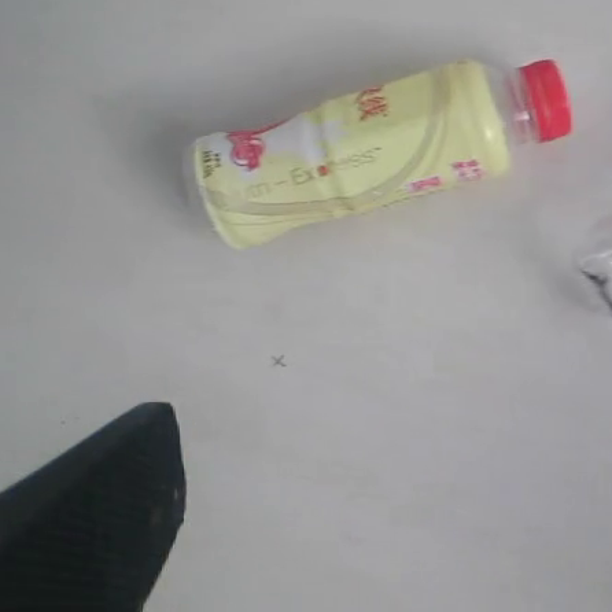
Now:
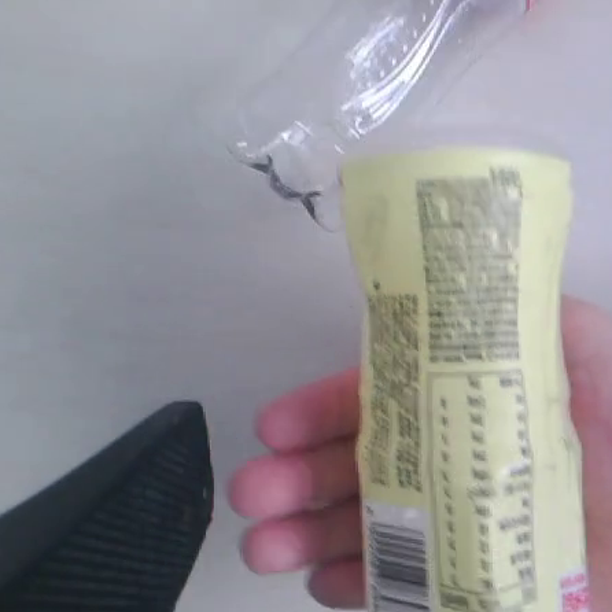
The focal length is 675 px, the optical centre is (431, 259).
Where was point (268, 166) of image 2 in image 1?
[603, 282]
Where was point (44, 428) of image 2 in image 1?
[349, 409]
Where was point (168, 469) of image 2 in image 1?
on the gripper
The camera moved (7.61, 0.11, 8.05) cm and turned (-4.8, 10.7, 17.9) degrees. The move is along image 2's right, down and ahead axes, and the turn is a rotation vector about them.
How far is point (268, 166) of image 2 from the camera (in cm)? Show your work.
Same point in image 1: (603, 282)
Lens distortion: small
Without the rotation = (603, 282) rotated by (4.8, -10.7, -17.9) degrees = (466, 193)
Disparity in x = 466 − 268 = 198 px
Pixels from centre = 466 − 431 = 35 px
Depth = (focal length × move right − pixels from centre × move ahead) / disparity = (675 × 7.61 − 35 × 8.05) / 198 = (5136.75 − 281.75) / 198 = 4855 / 198 = 24.5 cm
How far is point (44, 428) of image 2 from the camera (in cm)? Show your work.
Same point in image 1: (349, 409)
Lens distortion: small
Without the rotation = (349, 409) rotated by (4.8, -10.7, -17.9) degrees = (264, 393)
Disparity in x = 264 − 44 = 220 px
Pixels from centre = 264 − 431 = -167 px
Depth = (focal length × move right − pixels from centre × move ahead) / disparity = (675 × 7.61 − (-167) × 8.05) / 220 = (5136.75 − (-1344.35)) / 220 = 6481.1 / 220 = 29.5 cm
